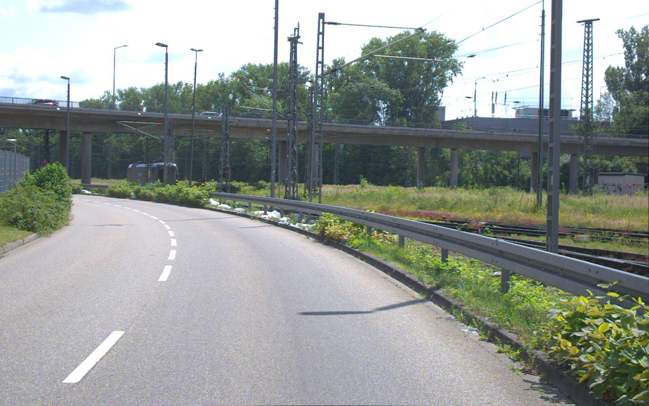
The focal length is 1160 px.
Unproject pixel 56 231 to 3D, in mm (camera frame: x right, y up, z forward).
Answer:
(-6994, -856, 30516)

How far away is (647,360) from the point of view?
6.77 metres

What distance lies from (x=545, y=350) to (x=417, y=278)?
23.3 feet

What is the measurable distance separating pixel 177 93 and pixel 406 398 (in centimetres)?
6937

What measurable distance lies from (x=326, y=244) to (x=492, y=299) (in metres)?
13.2

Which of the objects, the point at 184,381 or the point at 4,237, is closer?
the point at 184,381

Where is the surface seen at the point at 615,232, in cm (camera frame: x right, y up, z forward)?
(971, -112, 3837)

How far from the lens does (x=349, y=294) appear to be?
15356 millimetres

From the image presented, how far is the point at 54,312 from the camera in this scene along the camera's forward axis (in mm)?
13197

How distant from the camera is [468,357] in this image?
9.94 m

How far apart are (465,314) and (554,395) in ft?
14.3

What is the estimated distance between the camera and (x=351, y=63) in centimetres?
4022

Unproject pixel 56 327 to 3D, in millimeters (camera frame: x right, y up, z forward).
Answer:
(-2752, -1322, 12017)

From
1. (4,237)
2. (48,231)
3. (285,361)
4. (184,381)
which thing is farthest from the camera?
(48,231)

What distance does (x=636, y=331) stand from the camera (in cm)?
673

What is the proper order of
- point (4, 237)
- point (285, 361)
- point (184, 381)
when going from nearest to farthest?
point (184, 381) → point (285, 361) → point (4, 237)

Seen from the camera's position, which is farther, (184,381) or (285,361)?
(285,361)

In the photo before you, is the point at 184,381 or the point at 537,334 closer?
the point at 184,381

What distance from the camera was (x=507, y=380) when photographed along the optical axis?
8887mm

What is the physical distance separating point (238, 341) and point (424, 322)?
95.4 inches

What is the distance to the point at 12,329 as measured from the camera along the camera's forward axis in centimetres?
1185

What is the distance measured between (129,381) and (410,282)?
882cm

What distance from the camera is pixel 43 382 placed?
878cm
